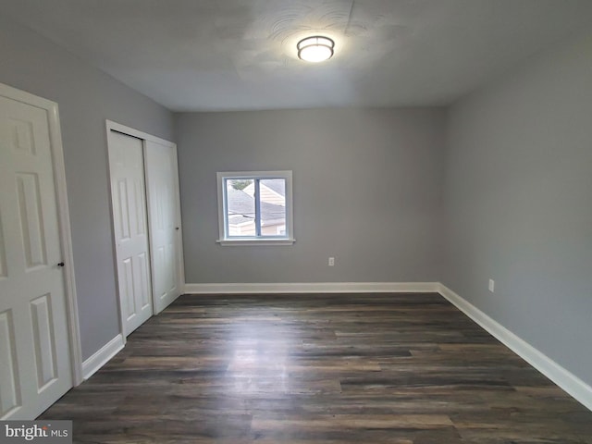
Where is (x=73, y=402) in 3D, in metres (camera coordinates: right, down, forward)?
(-1.55, 1.26, 1.96)

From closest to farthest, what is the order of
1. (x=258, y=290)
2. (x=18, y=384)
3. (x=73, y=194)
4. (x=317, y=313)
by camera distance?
(x=18, y=384)
(x=73, y=194)
(x=317, y=313)
(x=258, y=290)

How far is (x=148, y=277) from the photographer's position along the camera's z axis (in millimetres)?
3248

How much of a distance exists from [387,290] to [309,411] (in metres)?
2.46

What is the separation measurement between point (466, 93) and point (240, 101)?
8.47ft

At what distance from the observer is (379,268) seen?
13.1 feet

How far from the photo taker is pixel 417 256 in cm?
394

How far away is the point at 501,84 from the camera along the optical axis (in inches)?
104

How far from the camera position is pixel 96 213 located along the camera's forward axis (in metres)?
2.37

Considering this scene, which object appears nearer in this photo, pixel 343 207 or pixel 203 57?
pixel 203 57

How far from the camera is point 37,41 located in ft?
5.99

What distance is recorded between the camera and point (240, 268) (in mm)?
4047

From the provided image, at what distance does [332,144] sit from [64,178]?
2.90 m

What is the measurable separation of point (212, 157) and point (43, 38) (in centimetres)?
211

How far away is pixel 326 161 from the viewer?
3.84 m

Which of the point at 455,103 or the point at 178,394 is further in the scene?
the point at 455,103

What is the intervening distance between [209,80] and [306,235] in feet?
7.32

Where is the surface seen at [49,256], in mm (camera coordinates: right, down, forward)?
(-1675, 236, 1918)

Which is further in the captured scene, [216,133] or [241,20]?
[216,133]

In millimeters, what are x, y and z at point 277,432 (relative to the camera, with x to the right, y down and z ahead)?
(-108, 1263, 1694)

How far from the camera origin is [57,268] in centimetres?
198

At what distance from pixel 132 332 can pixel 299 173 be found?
269cm

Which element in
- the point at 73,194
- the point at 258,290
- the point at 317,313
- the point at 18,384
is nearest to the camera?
the point at 18,384
